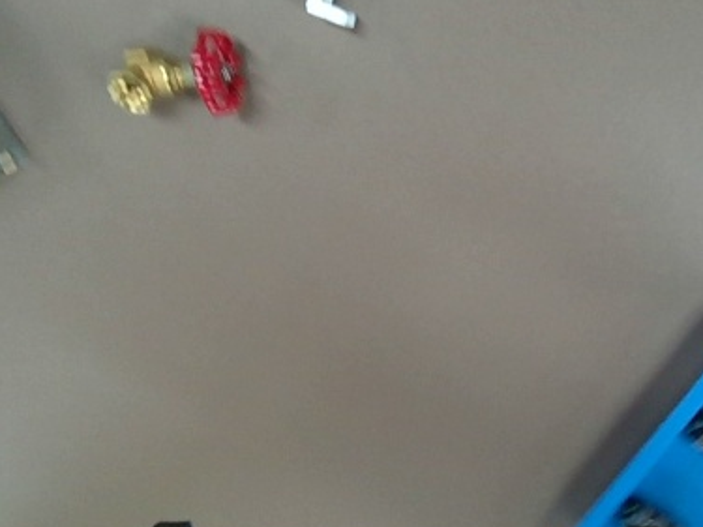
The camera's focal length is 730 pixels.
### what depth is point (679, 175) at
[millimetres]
473

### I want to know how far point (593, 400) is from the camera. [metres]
0.528

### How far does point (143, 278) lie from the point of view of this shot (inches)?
21.3

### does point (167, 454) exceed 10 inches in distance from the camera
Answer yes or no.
yes

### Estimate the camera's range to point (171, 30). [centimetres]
48.9

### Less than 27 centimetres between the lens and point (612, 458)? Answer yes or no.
no

